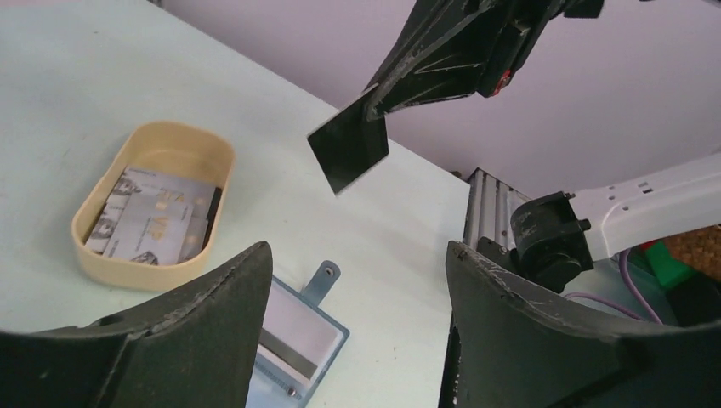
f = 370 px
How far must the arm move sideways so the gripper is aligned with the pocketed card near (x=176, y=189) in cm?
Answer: That's 18.6 cm left.
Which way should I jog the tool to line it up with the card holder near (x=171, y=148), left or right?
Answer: Left, that's it.
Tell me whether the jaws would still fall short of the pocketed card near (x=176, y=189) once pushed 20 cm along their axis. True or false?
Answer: False
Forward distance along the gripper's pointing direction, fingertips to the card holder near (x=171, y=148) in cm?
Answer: That'd be 23.6 cm.
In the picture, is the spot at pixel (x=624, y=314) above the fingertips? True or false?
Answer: False.
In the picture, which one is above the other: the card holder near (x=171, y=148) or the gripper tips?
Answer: In the picture, the card holder near (x=171, y=148) is above the gripper tips.
